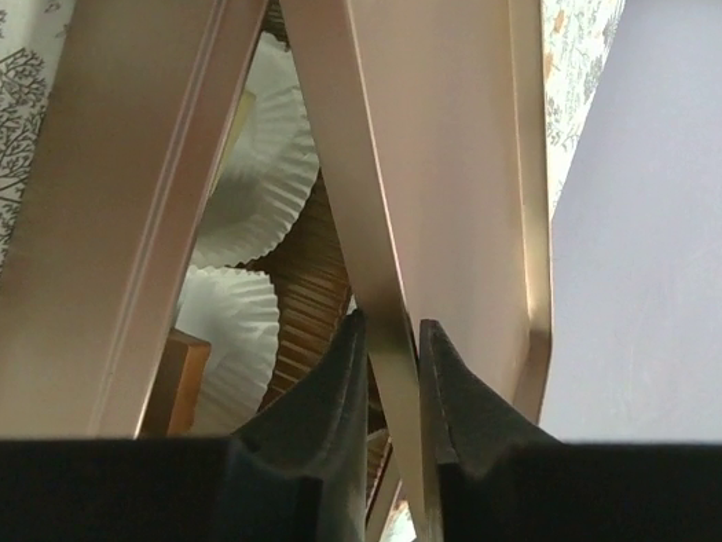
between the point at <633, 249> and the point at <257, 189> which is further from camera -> The point at <633, 249>, it's more distant.
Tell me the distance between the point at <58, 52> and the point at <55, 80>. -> Close to 7 mm.
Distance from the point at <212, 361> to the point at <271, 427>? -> My estimate is 151 mm.
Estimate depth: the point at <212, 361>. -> I'd say 227 mm.
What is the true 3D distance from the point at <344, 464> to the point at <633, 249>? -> Straight line: 713 mm.
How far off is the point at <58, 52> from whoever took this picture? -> That's 156 mm.
